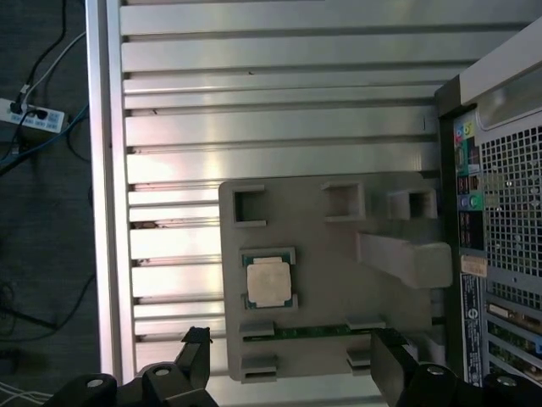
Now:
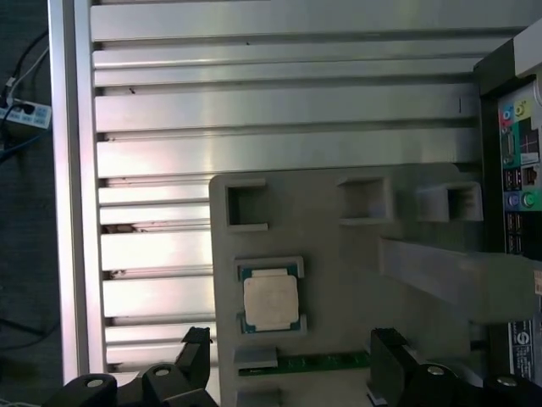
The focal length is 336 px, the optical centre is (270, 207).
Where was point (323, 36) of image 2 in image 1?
[311, 67]
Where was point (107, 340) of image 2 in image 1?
[135, 316]
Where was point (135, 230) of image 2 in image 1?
[158, 226]
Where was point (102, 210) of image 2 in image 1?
[131, 210]
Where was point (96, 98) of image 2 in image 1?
[126, 119]
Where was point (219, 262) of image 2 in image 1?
[227, 252]
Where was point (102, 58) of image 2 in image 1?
[130, 85]
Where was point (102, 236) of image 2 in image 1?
[131, 231]
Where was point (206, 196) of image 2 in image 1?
[216, 198]
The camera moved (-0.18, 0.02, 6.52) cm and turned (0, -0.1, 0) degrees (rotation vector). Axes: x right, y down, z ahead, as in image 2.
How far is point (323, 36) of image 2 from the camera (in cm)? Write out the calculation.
Same point in image 1: (311, 67)
Lens distortion: small
Corrected for the turn = (311, 67) rotated by (0, 0.1, 0) degrees = (312, 67)
Disparity in y = 67 − 36 = 31 px
Pixels from centre = 67 − 207 = -140 px
Depth = (focal length × move down − pixels from centre × move ahead) ÷ disparity = (336 × 0.02 − (-140) × 6.52) ÷ 31 = (6.72 − (-912.8)) ÷ 31 = 919.52 ÷ 31 = 29.7 cm
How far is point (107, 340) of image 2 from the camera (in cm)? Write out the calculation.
Same point in image 1: (135, 316)
Lens distortion: small
Corrected for the turn = (135, 316) rotated by (0, 0.1, 0) degrees = (136, 316)
Disparity in x = 136 − 107 = 29 px
Pixels from centre = 136 − 270 = -134 px
Depth = (focal length × move right − pixels from centre × move ahead) ÷ disparity = (336 × (-0.18) − (-134) × 6.52) ÷ 29 = (-60.48 − (-873.68)) ÷ 29 = 813.2 ÷ 29 = 28.0 cm
